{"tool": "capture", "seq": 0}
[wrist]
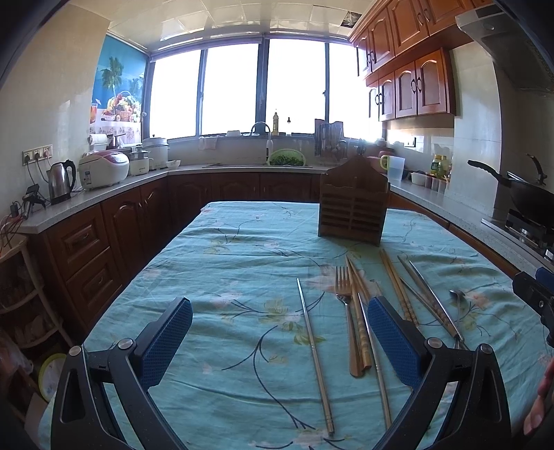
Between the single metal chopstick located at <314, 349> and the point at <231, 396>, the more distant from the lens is the single metal chopstick located at <314, 349>.
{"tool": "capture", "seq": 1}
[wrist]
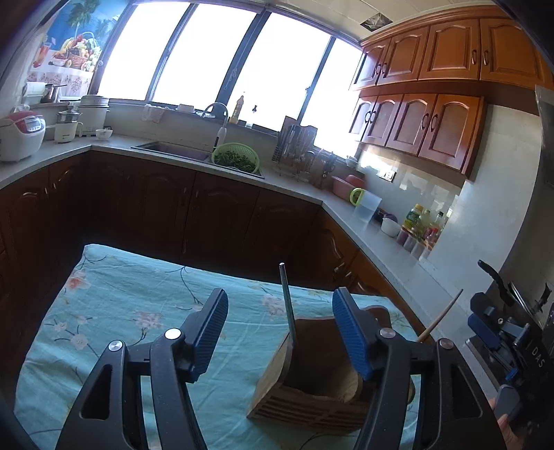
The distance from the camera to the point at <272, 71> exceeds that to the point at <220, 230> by 19.8 centimeters.
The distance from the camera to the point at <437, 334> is 39.5 centimeters.
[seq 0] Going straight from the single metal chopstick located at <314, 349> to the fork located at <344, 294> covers 10.7 centimeters.
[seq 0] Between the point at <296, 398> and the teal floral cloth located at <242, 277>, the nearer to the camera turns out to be the point at <296, 398>.
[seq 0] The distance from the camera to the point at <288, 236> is 45.8 centimeters.
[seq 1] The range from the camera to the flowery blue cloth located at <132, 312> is 25.3 centimeters.
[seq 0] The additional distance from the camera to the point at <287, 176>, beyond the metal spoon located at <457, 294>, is 115.5 centimeters.
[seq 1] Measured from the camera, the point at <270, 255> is 130.6 centimeters away.
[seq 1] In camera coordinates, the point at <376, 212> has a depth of 127.4 centimeters.
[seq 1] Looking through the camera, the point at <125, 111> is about 110.6 centimeters away.
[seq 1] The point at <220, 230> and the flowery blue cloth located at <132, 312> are 93.4 centimeters apart.
